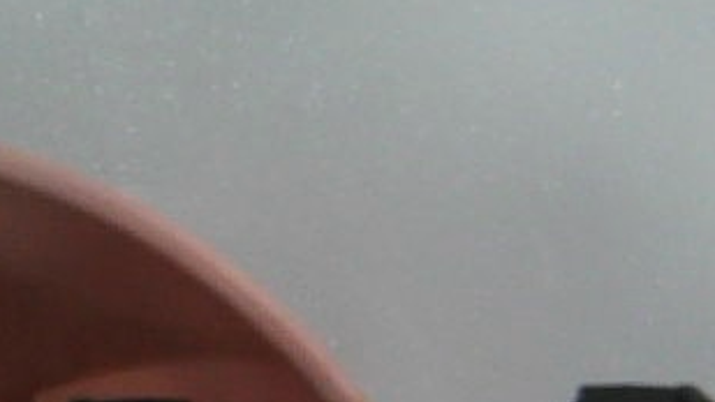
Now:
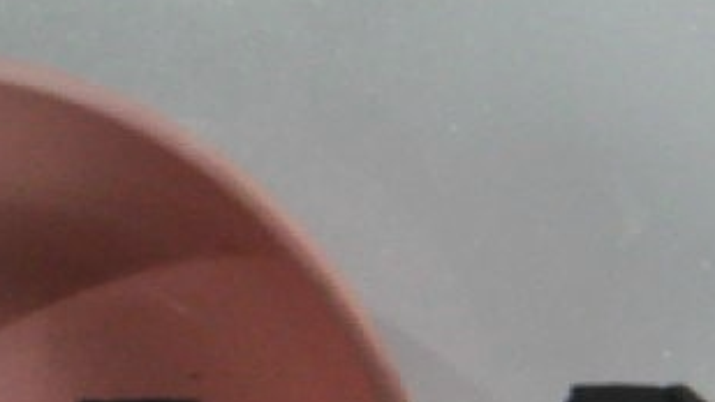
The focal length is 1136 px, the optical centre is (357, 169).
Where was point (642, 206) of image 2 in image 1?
out of view
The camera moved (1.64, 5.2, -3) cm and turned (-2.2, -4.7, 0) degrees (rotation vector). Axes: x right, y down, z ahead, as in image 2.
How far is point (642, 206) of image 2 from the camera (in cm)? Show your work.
In image 1: out of view, so can't triangulate
Depth by eye ~ 18.6 cm
